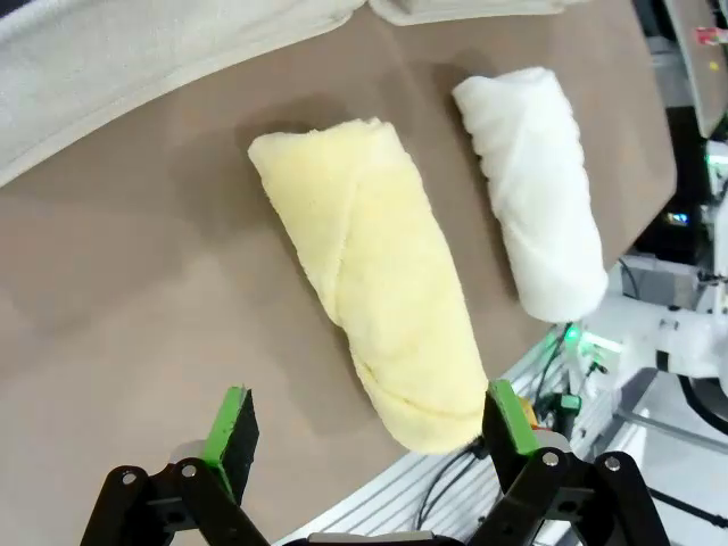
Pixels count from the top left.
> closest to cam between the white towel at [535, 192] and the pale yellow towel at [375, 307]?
pale yellow towel
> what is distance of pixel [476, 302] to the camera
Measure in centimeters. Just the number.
34.2
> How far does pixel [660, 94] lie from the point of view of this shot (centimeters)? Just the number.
54.9
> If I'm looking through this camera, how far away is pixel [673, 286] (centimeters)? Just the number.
243.7
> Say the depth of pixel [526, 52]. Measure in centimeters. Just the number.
34.9
